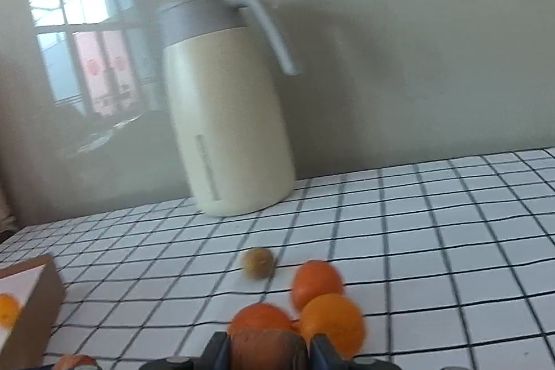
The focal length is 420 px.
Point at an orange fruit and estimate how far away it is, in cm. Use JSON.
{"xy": [329, 314], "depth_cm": 22.1}
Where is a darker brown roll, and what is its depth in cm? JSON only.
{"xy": [269, 360], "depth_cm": 12.5}
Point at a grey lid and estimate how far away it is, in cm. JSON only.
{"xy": [204, 12], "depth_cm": 40.8}
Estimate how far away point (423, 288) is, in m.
0.28
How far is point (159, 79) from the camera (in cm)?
57.9
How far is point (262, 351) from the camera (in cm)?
12.7
